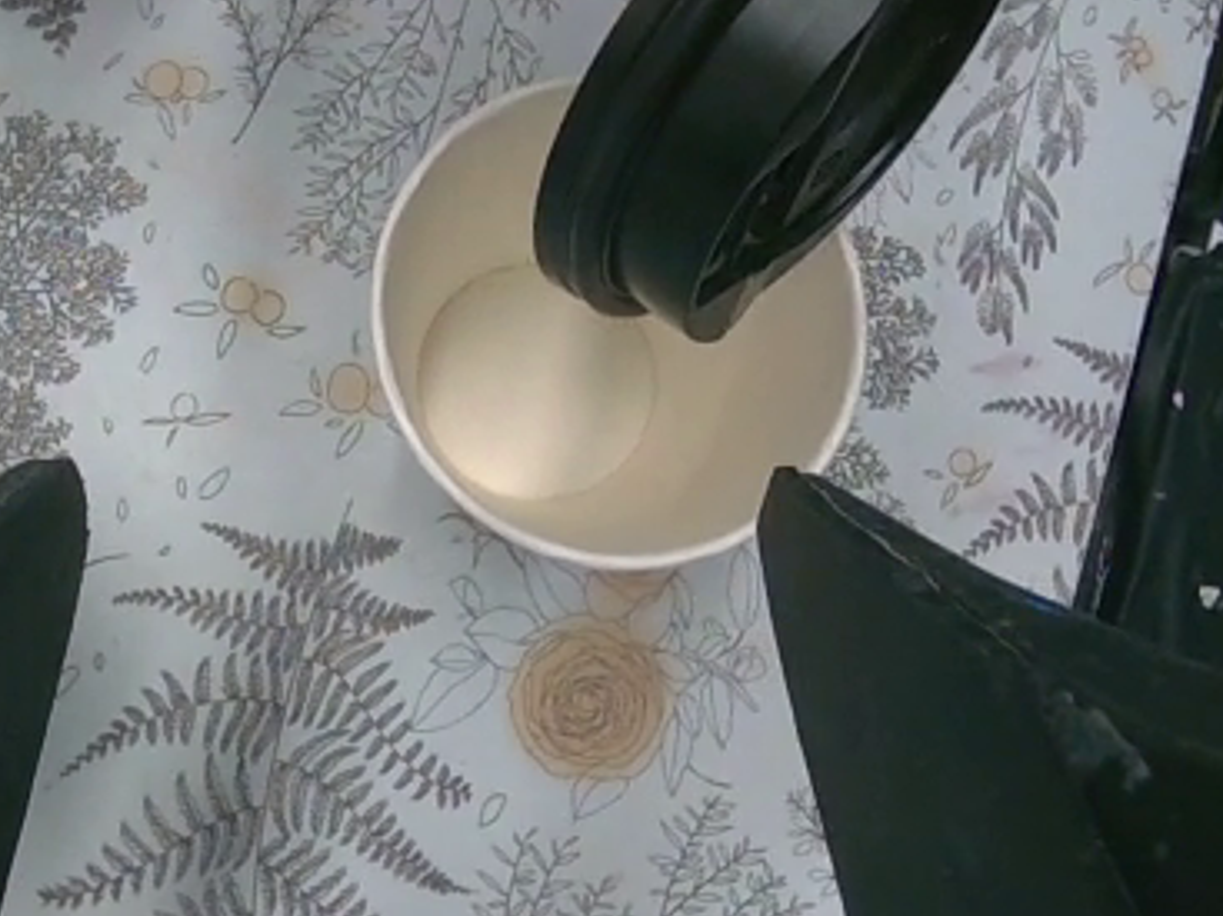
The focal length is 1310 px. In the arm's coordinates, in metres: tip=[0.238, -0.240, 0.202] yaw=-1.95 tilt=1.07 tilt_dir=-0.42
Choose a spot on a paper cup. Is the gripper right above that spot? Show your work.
Paper cup: pixel (611, 444)
Where the gripper would land: (375, 550)
Gap right in the picture ≈ 0.059 m
Gap up in the picture ≈ 0.027 m
Picture right, in the arm's axes = (cos(yaw), sin(yaw)) = (cos(-1.95), sin(-1.95)) = (-0.370, -0.929)
Picture up, in the arm's axes = (-sin(yaw), cos(yaw)) = (0.929, -0.370)
Move = gap right · picture right + gap up · picture up = 0.059 · (-0.370, -0.929) + 0.027 · (0.929, -0.370) = (0.003, -0.065) m
New position = tip + move = (0.238, -0.240) + (0.003, -0.065) = (0.241, -0.305) m
Length of the move = √(0.003² + (-0.065)²) = 0.065 m
Lined up (within 0.02 m)? 0.065 ≥ 0.02, so no
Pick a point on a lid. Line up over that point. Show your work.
Lid: pixel (818, 4)
Where the gripper would land: (375, 550)
Gap right in the picture ≈ 0.044 m
Gap up in the picture ≈ 0.056 m
Picture right, in the arm's axes = (cos(yaw), sin(yaw)) = (cos(-1.95), sin(-1.95)) = (-0.370, -0.929)
Picture up, in the arm's axes = (-sin(yaw), cos(yaw)) = (0.929, -0.370)
Move = gap right · picture right + gap up · picture up = 0.044 · (-0.370, -0.929) + 0.056 · (0.929, -0.370) = (0.036, -0.062) m
New position = tip + move = (0.238, -0.240) + (0.036, -0.062) = (0.274, -0.302) m
Length of the move = √(0.036² + (-0.062)²) = 0.072 m
Lined up before moving (within 0.02 m)? 0.072 ≥ 0.02, so no
